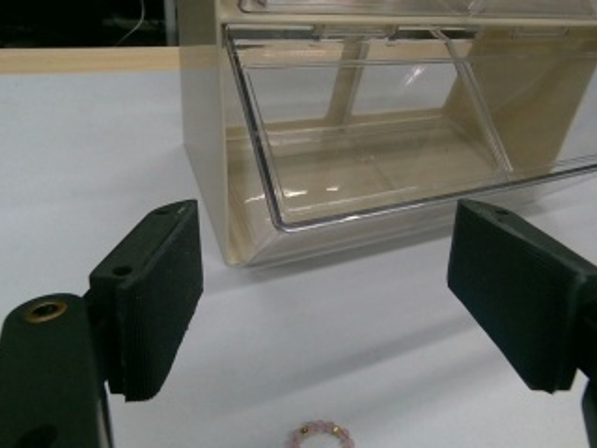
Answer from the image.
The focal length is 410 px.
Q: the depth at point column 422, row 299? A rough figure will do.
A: The depth is 25 cm.
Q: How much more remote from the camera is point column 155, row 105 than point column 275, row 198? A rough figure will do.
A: by 18 cm
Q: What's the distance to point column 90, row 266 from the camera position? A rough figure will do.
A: 23 cm from the camera.
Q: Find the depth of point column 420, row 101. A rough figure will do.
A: Its depth is about 38 cm.
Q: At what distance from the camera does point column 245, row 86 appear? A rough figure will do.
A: Close to 17 cm.
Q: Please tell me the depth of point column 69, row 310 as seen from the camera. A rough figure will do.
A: The depth is 7 cm.
